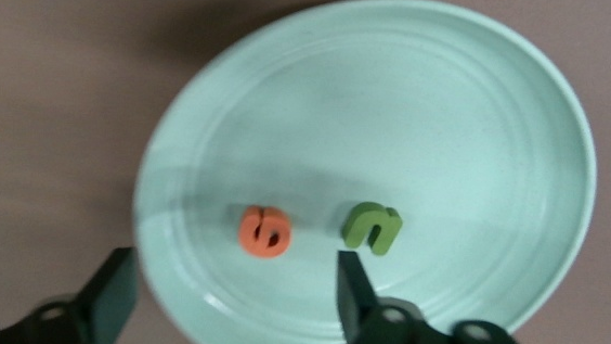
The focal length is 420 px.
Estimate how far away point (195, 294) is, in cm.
20.5
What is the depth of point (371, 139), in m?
0.193
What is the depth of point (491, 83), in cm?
18.0
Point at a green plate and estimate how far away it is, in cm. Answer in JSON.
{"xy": [481, 100], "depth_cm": 18.5}
